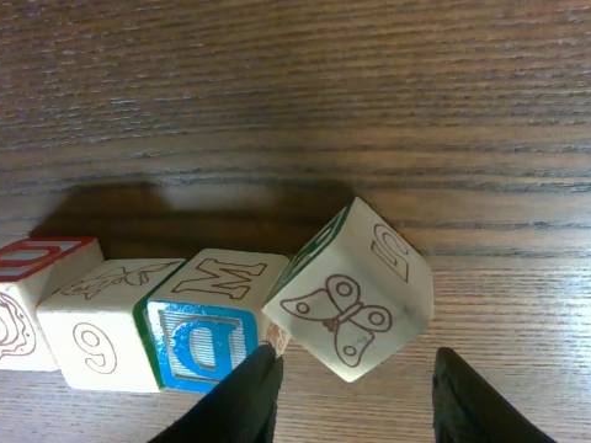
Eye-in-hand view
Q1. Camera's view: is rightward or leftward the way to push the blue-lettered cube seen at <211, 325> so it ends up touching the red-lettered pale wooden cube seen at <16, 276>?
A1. leftward

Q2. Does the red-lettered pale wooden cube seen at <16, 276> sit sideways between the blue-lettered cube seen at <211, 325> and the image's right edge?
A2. no

